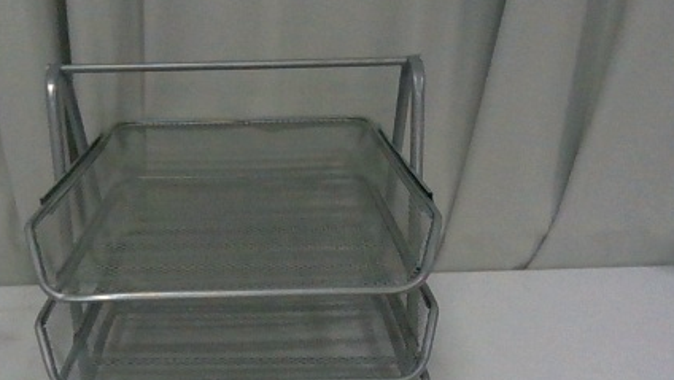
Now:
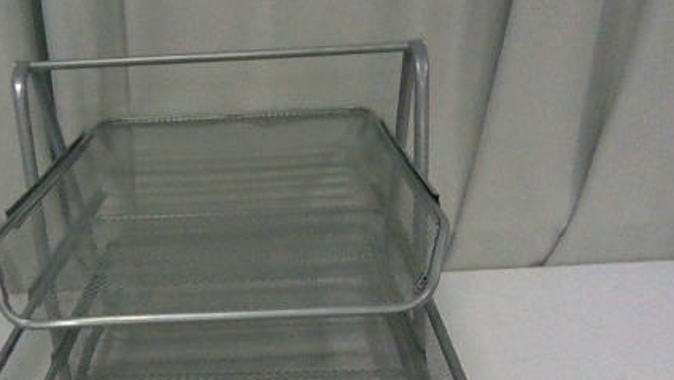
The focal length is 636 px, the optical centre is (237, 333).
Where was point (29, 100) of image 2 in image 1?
[59, 100]
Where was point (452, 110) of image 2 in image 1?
[443, 121]
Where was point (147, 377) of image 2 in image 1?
[157, 361]
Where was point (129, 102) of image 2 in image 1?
[144, 106]
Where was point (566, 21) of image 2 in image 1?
[548, 42]
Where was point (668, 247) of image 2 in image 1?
[640, 253]
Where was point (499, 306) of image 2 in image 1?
[485, 303]
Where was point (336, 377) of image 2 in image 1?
[333, 364]
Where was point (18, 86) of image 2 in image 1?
[50, 87]
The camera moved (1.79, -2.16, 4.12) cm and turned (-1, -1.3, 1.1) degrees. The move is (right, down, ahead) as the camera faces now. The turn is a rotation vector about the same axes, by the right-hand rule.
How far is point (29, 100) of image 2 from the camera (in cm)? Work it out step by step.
Match in image 1: (59, 100)
Lens distortion: small
Without the rotation = (59, 100) rotated by (1, 1.3, -1.1) degrees = (69, 92)
Disparity in x = 69 - 29 = 40 px
Pixels from centre = 69 - 237 = -168 px
Depth = (focal length * move right - pixels from centre * move ahead) / disparity = (636 * 1.79 - (-168) * 4.12) / 40 = (1138.44 - (-692.16)) / 40 = 1830.6 / 40 = 45.8 cm
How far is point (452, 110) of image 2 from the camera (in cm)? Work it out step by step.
Match in image 1: (443, 121)
Lens distortion: small
Without the rotation = (443, 121) rotated by (1, 1.3, -1.1) degrees = (456, 103)
Disparity in y = 103 - 110 = -7 px, too small to triangulate
Depth ≈ 59.7 cm
